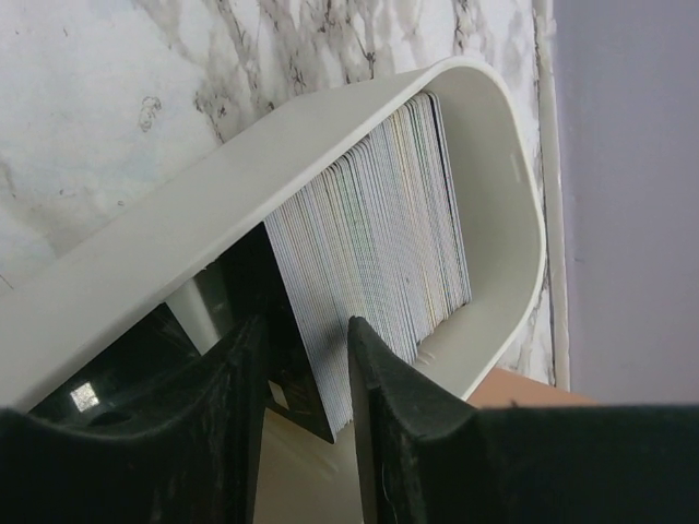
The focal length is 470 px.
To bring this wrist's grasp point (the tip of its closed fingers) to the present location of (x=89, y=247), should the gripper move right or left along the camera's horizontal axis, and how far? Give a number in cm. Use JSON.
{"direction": "left", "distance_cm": 6.6}

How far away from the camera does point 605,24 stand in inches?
11.79

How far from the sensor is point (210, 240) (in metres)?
0.101

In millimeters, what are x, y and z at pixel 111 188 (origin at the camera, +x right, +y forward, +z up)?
(-79, 152, 24)

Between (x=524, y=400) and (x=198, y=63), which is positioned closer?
(x=198, y=63)

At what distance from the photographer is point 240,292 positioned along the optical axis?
0.158 m

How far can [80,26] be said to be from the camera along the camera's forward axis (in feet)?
0.457

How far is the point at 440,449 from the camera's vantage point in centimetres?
4.1

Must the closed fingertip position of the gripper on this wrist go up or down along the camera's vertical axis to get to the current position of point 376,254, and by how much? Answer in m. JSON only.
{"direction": "up", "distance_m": 0.022}

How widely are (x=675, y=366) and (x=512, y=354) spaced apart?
121 mm

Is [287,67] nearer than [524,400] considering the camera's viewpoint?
Yes

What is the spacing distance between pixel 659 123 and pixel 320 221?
0.265m

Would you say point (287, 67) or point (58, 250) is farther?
point (287, 67)

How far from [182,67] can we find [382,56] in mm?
97

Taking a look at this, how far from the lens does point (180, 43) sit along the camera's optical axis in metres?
0.160

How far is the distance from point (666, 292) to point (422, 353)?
0.807 ft

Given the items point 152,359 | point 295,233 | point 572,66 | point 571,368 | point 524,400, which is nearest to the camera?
point 295,233

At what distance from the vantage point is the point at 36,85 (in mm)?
134

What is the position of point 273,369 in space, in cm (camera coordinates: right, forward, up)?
(-2.6, 16.2, -3.7)

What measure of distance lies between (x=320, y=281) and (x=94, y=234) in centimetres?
7.6

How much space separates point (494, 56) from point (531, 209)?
0.452 ft

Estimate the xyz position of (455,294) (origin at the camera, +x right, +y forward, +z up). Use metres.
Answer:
(0.042, 0.191, -0.013)

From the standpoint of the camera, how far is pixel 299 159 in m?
0.122

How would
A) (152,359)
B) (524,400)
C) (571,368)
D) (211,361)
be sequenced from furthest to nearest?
(571,368), (524,400), (152,359), (211,361)

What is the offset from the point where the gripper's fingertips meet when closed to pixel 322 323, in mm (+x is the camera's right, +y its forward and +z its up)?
(5, -1, 0)

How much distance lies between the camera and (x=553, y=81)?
12.69 inches

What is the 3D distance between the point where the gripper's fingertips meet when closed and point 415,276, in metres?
0.047
